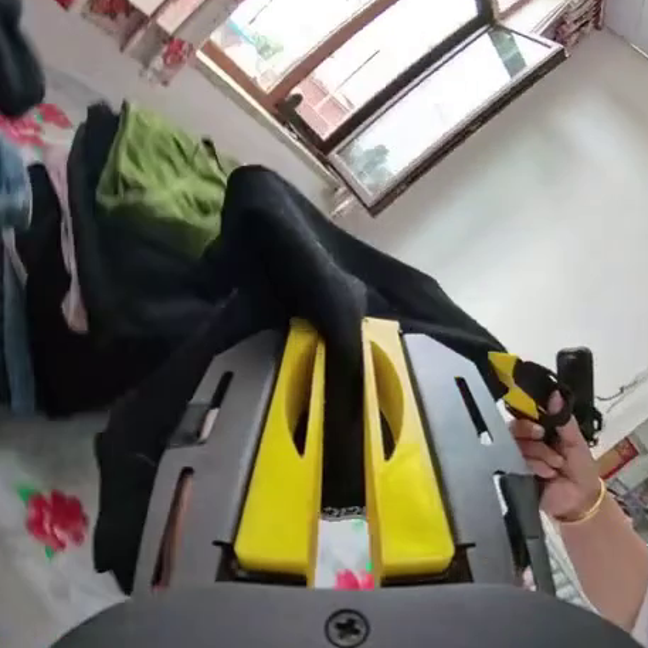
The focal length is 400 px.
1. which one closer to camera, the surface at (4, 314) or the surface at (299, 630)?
surface at (299, 630)
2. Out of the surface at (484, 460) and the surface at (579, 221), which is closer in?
surface at (484, 460)
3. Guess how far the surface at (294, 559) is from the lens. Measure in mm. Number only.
61
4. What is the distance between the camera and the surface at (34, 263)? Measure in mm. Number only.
334
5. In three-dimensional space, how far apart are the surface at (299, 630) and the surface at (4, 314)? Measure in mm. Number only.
505
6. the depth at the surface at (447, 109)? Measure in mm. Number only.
1822
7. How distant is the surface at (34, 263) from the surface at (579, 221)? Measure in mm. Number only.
2220
